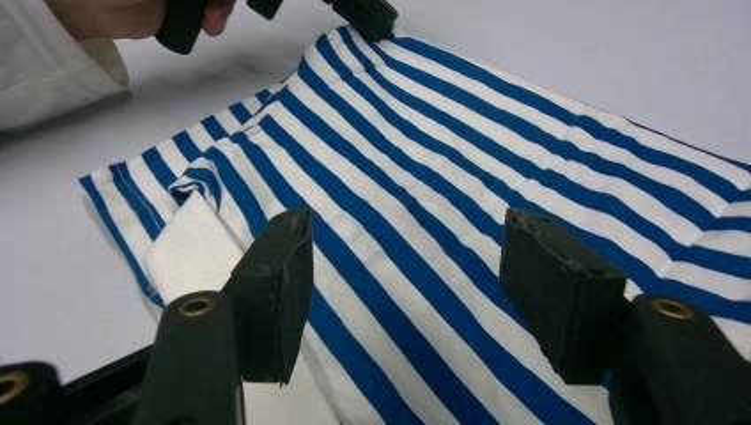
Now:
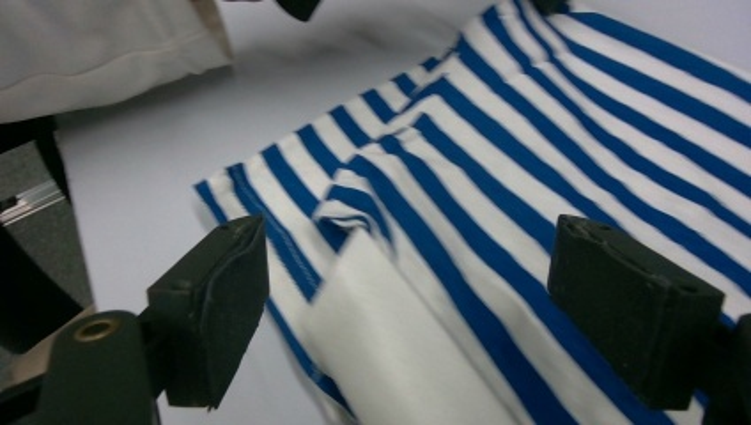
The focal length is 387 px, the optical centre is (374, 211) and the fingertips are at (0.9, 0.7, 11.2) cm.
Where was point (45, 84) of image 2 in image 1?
out of view
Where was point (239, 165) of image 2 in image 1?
[122, 163]
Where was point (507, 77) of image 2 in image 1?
[330, 84]
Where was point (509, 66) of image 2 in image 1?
[333, 76]
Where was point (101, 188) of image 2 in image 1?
[5, 193]
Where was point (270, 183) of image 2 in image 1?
[145, 174]
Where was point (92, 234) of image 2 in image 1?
out of view
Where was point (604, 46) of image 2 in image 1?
[412, 60]
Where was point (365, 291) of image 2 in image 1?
[189, 228]
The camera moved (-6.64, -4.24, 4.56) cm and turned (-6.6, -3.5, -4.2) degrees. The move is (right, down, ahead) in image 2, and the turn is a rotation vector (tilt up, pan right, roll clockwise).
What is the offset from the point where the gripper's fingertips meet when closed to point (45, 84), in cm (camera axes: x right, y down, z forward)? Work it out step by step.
Same point in image 1: out of view, so can't triangulate
Depth ≈ 16.5 cm
Right of the camera ≈ -14.2 cm
Down from the camera ≈ -5.5 cm
Offset = (right, down, depth) − fingertips = (-14.2, -5.5, 16.5) − (0.9, 0.7, 11.2) = (-15.1, -6.2, 5.3) cm
Between the fingers? no
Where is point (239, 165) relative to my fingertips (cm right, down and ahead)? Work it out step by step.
Same point in image 1: (122, 163)
Lens distortion: small
With the camera's turn undone = (122, 163) rotated by (6.6, 3.5, 4.2) degrees = (155, 102)
Disparity in x = 155 − 239 = -84 px
Pixels from centre = 155 − 374 = -219 px
Depth = (focal length × move right − pixels from centre × move ahead) / disparity = (387 × (-6.64) − (-219) × 4.56) / (-84) = (-2569.68 − (-998.64)) / (-84) = -1571.04 / (-84) = 18.7 cm
Right of the camera = (x − centre x) × depth / focal length = (239 − 374) × 18.7 / 387 = -6.5 cm
Down from the camera = (y − centre y) × depth / focal length = (165 − 211) × 18.7 / 387 = -2.2 cm
Offset = (right, down, depth) − fingertips = (-6.5, -2.2, 18.7) − (0.9, 0.7, 11.2) = (-7.4, -2.9, 7.5) cm
Between the fingers? no
